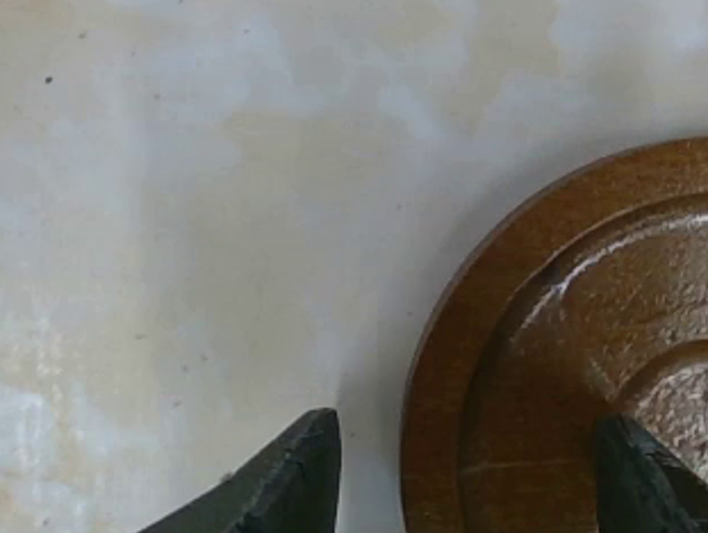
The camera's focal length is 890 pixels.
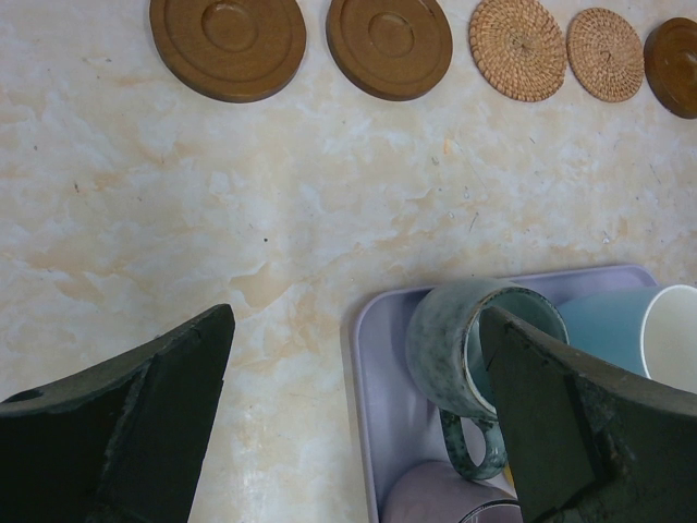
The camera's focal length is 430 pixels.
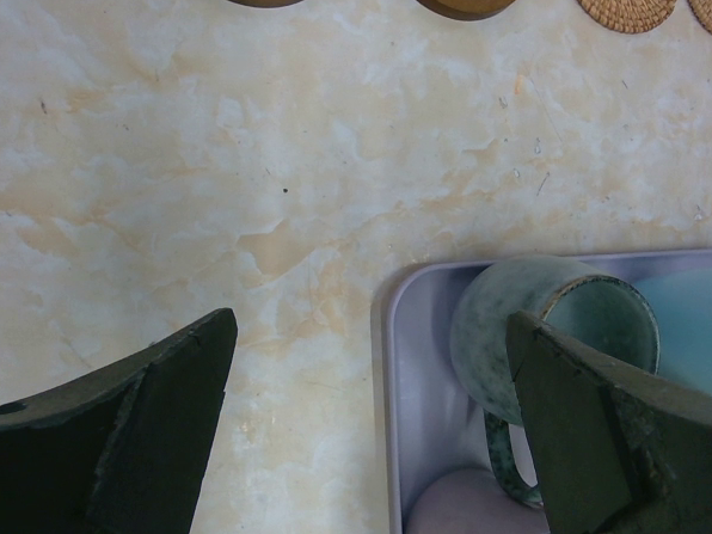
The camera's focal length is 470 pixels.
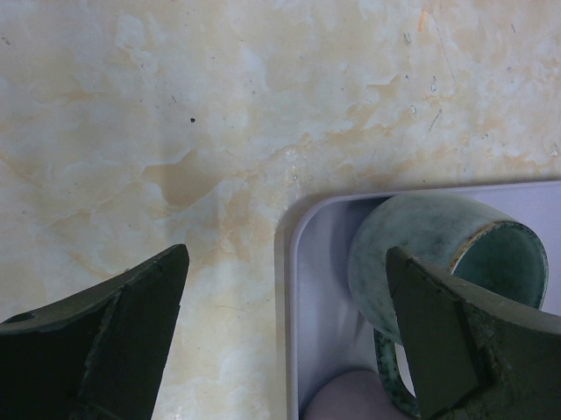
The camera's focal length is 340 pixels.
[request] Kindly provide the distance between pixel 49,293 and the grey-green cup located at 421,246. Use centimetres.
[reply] ~19.2 centimetres.
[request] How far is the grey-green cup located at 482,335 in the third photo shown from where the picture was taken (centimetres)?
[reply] ~23.6 centimetres.
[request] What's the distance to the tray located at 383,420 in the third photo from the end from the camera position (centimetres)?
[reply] ~31.5 centimetres.
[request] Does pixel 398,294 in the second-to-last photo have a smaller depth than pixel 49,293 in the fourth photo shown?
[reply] Nope.
